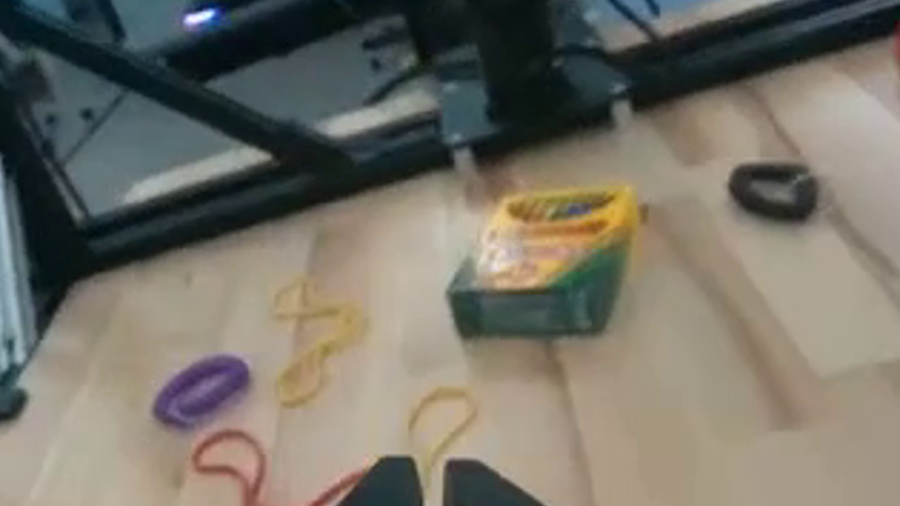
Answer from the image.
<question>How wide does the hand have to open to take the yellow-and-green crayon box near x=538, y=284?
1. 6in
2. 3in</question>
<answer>2.</answer>
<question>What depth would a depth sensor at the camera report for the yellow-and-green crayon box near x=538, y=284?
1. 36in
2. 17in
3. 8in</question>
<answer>2.</answer>
